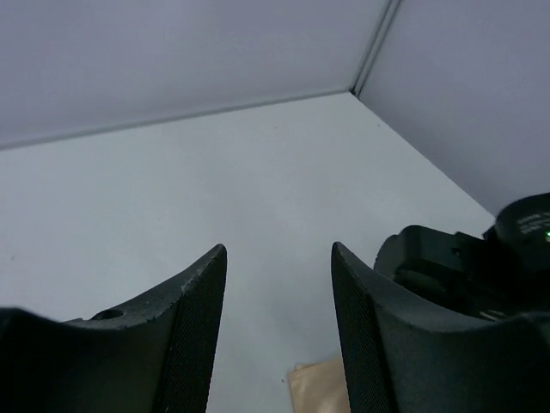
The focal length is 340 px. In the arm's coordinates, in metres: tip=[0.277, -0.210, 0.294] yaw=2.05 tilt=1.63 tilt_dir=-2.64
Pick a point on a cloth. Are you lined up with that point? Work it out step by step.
Cloth: at (318, 385)
Going straight down, the gripper lands at: (215, 405)
Error right in the picture ≈ 0.116 m
Error up in the picture ≈ 0.028 m
Picture right, in the arm's axes = (cos(yaw), sin(yaw)) = (cos(2.05), sin(2.05)) = (-0.461, 0.887)
Picture up, in the arm's axes = (-sin(yaw), cos(yaw)) = (-0.887, -0.461)
Move = error right × picture right + error up × picture up = 0.116 × (-0.461, 0.887) + 0.028 × (-0.887, -0.461) = (-0.078, 0.090) m
Target = tip + move = (0.277, -0.210) + (-0.078, 0.090) = (0.199, -0.120) m
Distance to move = √((-0.078)² + 0.090²) = 0.119 m
Lined up (within 0.02 m)? 0.119 ≥ 0.02, so no
